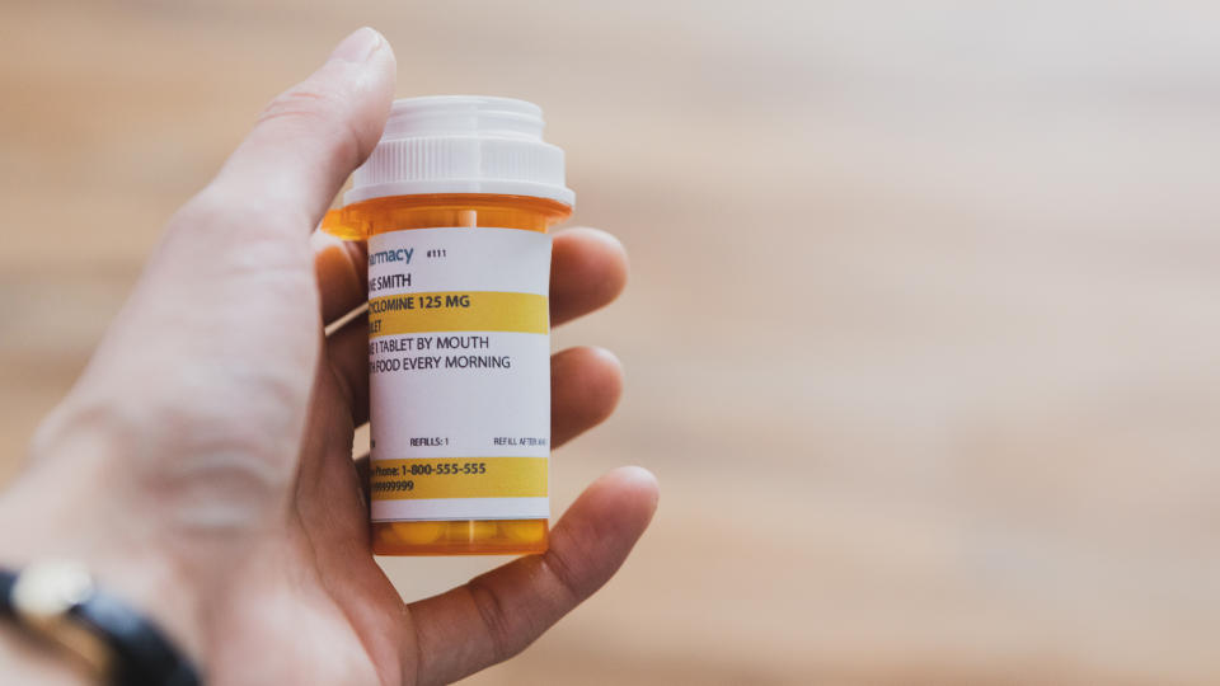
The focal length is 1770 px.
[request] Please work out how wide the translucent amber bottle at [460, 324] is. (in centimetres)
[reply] 3.3 centimetres or so.
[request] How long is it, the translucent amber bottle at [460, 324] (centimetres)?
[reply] Maybe 8.3 centimetres.
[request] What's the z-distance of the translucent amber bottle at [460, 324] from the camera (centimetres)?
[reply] 32.1 centimetres, roughly.
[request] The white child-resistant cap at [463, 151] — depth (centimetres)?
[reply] About 32.4 centimetres from the camera.
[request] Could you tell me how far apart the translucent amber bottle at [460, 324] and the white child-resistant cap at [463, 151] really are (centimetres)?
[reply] My estimate is 3.2 centimetres.
